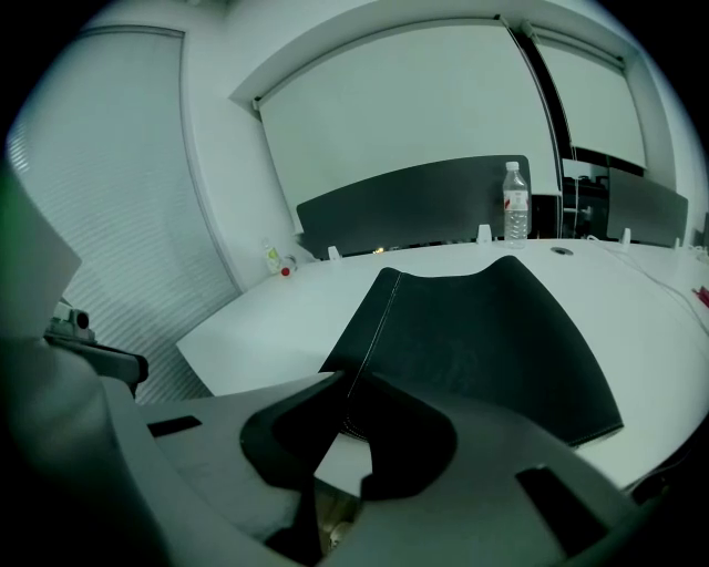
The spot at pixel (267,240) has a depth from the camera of 0.705 m.
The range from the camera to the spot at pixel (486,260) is 0.336 m.
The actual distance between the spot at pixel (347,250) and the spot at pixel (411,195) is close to 0.301 m.
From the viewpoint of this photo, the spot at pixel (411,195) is 0.450 m away.
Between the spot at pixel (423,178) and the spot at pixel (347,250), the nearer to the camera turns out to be the spot at pixel (423,178).
